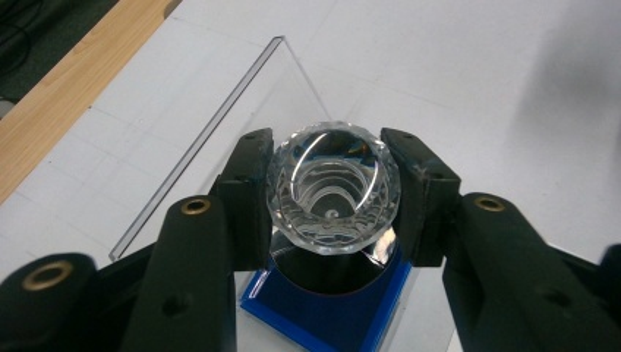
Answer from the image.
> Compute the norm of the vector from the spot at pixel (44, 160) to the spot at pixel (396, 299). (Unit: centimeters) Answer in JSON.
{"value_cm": 29.9}
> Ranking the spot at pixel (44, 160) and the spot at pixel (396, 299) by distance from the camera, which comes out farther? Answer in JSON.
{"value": "spot at pixel (44, 160)"}
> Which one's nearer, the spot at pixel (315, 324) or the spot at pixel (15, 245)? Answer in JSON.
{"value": "spot at pixel (315, 324)"}
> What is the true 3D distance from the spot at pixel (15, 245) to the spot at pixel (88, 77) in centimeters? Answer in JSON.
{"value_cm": 17.5}
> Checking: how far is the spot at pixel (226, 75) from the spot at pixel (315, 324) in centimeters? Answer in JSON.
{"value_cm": 21.6}
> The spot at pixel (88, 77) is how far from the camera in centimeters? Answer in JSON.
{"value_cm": 32.2}
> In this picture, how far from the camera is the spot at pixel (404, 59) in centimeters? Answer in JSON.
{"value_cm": 27.1}
